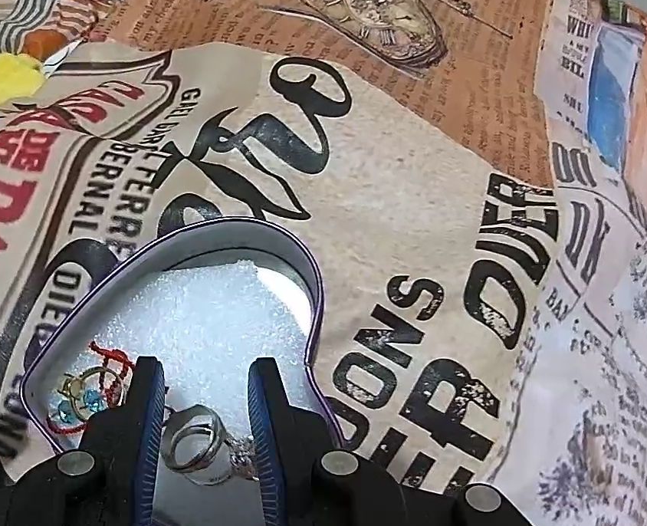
<question>Give me the depth of the spot at pixel (546, 452). (in cm)</question>
<answer>I'd say 17.1 centimetres.</answer>
<question>55 centimetres — is the spot at pixel (366, 123) closer than that to the camera? (Y/N)</question>
<answer>Y.</answer>
<question>The spot at pixel (513, 259) is how far from the camera? (in cm)</question>
<answer>Approximately 19.6 centimetres.</answer>
<question>The spot at pixel (504, 390) from the spot at pixel (70, 269), distance? (in cm)</question>
<answer>About 18.4 centimetres, straight-line.</answer>
<question>Given the spot at pixel (70, 269) and the spot at pixel (94, 95), return the one farther from the camera.</question>
<answer>The spot at pixel (94, 95) lies farther out.</answer>
<question>distance camera the spot at pixel (335, 467)
(in cm)</question>
<answer>8.0 centimetres, roughly.</answer>
<question>How much distance separates the camera from the spot at pixel (504, 390)? (in cm)</question>
<answer>Roughly 18.4 centimetres from the viewpoint.</answer>
